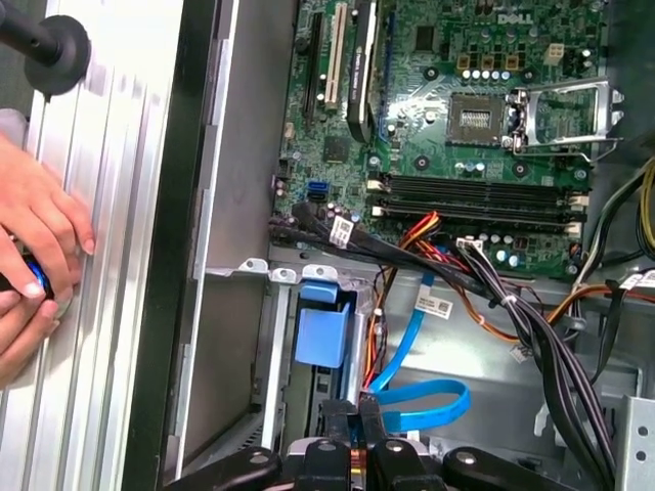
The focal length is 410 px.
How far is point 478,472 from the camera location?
3.86 inches

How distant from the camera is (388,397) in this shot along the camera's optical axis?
232 millimetres

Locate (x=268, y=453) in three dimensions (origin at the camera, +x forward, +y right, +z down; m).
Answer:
(0.102, -0.014, 0.052)

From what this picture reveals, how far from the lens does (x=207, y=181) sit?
19.8 centimetres

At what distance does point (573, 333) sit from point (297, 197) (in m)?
0.229

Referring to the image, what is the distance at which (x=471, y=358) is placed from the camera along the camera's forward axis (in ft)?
1.078

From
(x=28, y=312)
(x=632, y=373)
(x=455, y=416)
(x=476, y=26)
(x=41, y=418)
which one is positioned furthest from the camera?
(x=41, y=418)

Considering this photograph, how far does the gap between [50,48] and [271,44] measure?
259 mm

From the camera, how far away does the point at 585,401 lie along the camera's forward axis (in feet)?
0.701

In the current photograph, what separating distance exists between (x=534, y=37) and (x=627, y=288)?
0.674ft

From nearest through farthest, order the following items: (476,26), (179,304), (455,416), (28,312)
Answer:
(455,416)
(179,304)
(476,26)
(28,312)

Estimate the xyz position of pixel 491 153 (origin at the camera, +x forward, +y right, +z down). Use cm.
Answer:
(31.8, 13.1, -7.5)

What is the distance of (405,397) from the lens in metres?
0.226

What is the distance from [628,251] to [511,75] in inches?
6.34

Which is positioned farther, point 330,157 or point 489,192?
point 330,157

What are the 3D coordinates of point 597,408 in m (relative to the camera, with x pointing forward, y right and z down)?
(0.212, 0.143, 0.084)

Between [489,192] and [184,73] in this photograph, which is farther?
[489,192]

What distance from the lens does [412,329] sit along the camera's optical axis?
0.288 meters

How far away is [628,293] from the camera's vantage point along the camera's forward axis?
228 mm

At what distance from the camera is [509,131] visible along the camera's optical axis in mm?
314

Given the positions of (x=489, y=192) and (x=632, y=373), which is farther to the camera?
(x=489, y=192)

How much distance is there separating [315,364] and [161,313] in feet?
0.255

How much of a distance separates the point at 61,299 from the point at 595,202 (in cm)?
47.7
